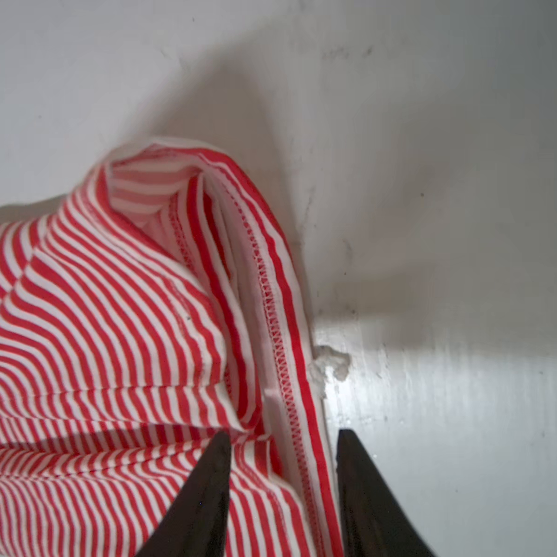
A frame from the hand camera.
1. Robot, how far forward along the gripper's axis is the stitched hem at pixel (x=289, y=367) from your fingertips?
1.4 inches
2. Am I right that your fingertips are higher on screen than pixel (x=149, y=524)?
yes
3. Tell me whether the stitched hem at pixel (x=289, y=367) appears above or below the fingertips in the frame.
above
